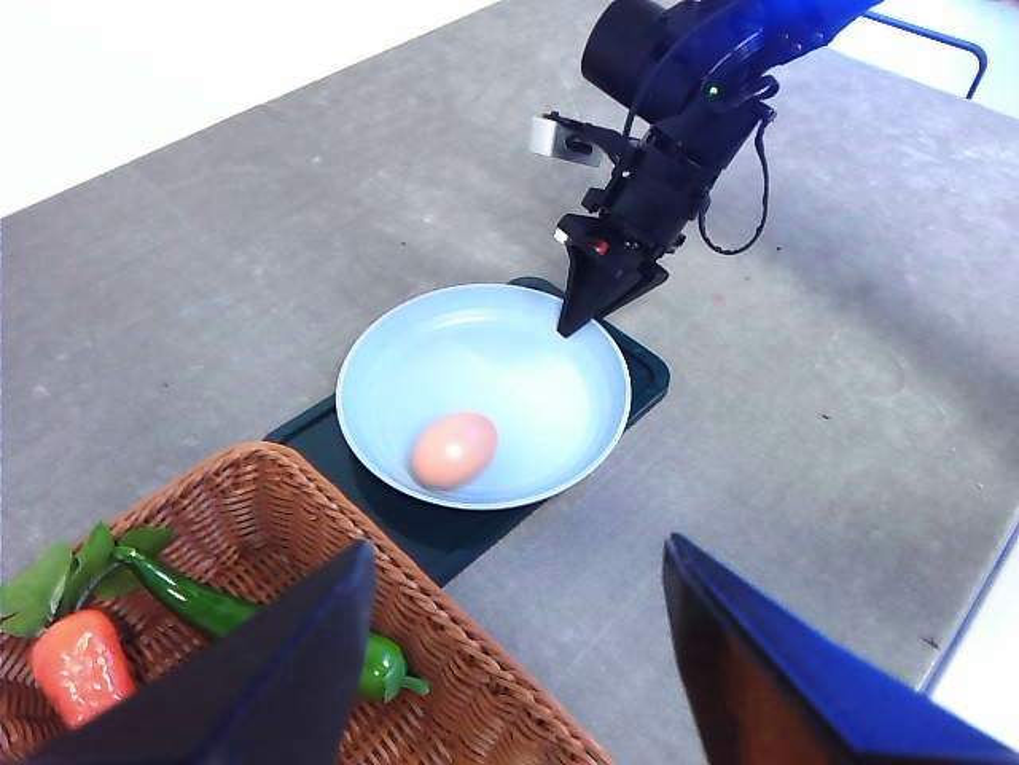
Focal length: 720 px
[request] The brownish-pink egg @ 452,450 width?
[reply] 6 cm.
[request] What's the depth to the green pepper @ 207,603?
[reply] 38 cm.
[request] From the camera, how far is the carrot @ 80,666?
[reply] 34 cm.
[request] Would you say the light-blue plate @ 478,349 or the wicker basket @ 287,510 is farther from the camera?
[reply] The light-blue plate.
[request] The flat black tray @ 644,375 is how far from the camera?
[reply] 55 cm.
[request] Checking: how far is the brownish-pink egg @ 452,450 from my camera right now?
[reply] 46 cm.
